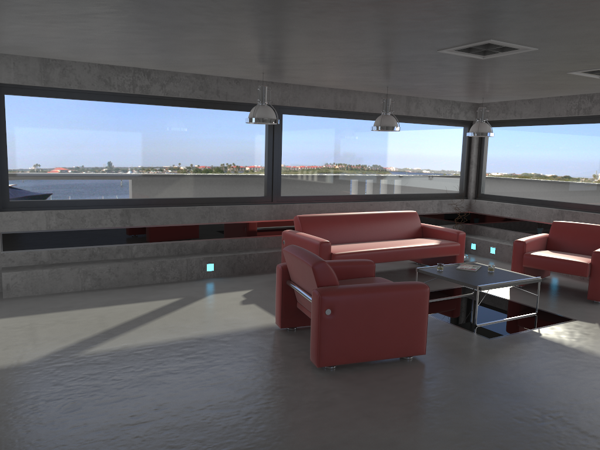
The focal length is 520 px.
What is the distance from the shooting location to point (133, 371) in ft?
13.5

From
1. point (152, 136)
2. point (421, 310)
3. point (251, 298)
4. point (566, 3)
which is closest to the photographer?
point (566, 3)

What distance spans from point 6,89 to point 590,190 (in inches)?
329

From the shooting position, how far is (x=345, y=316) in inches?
165

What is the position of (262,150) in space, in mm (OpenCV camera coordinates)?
(-565, -1134, 7887)

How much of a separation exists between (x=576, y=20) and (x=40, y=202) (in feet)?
19.6

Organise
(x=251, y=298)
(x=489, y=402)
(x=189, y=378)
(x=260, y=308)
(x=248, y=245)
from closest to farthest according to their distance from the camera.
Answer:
1. (x=489, y=402)
2. (x=189, y=378)
3. (x=260, y=308)
4. (x=251, y=298)
5. (x=248, y=245)

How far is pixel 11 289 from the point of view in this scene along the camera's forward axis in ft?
19.8

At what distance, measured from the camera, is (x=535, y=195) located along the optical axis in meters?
9.03

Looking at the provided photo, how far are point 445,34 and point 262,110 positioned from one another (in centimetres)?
249

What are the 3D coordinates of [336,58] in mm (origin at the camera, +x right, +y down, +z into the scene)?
(345, -1563, 4890)

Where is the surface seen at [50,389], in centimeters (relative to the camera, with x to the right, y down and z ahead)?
(-181, 120, 377)

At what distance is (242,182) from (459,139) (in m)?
4.53

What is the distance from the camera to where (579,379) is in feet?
13.8

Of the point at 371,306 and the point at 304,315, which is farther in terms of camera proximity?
the point at 304,315

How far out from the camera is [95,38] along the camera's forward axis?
4279mm

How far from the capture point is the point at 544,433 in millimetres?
3357

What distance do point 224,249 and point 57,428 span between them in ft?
14.7

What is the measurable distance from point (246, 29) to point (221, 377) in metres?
2.65

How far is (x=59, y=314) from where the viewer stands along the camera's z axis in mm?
5474

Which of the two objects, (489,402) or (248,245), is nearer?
(489,402)

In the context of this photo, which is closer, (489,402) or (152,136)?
(489,402)

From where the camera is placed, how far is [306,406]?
3.63 m
